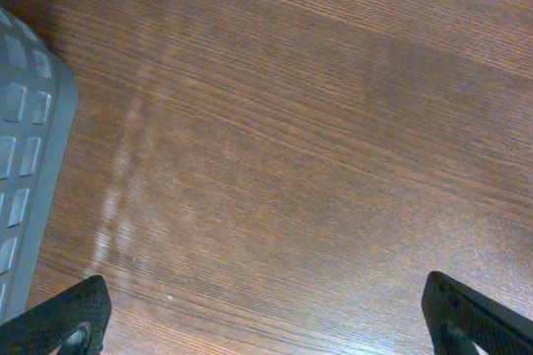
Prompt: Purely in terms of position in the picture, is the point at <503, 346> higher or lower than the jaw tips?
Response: lower

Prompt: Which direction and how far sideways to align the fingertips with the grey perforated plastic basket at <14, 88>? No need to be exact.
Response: left by 6 inches

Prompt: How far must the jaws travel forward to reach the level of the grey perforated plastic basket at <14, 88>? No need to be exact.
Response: approximately 5 inches

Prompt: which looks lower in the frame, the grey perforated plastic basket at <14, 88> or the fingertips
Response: the fingertips

